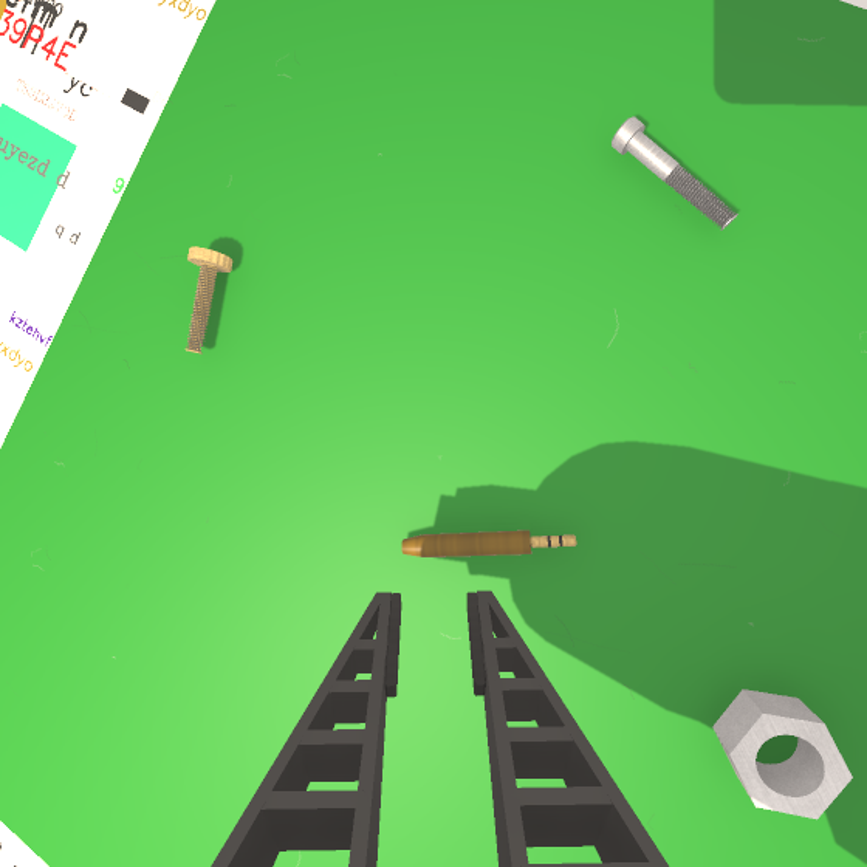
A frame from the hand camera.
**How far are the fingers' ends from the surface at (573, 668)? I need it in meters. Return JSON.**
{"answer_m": 0.065}

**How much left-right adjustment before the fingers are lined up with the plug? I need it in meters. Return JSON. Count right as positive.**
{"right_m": 0.015}

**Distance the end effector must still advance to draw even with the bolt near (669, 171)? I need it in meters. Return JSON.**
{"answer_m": 0.082}

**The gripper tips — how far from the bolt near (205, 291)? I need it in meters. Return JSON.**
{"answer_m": 0.133}

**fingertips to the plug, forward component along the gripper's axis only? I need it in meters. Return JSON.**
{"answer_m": 0.031}

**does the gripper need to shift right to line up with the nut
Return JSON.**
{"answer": true}

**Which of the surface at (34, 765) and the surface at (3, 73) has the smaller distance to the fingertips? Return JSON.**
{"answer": "surface at (34, 765)"}

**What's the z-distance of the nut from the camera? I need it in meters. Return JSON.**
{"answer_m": 0.139}

